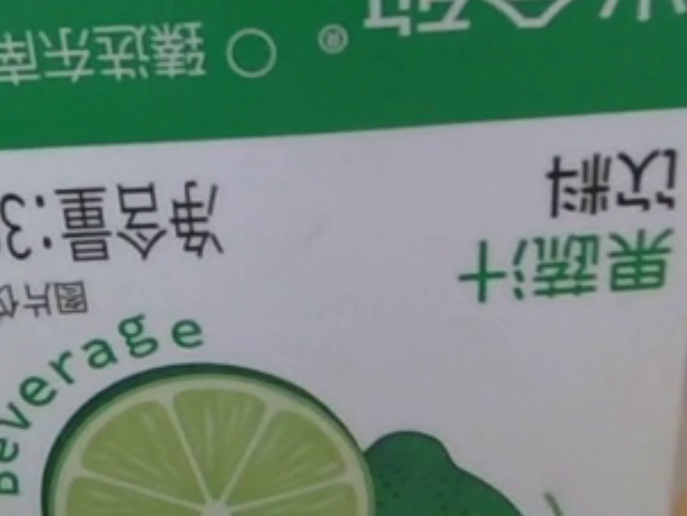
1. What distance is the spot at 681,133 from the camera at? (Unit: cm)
5.4 cm
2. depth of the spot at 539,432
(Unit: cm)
6.1 cm
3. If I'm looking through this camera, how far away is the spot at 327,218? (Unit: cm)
5.4 cm
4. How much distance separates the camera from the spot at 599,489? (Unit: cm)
6.4 cm
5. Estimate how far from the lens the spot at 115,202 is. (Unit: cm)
5.3 cm
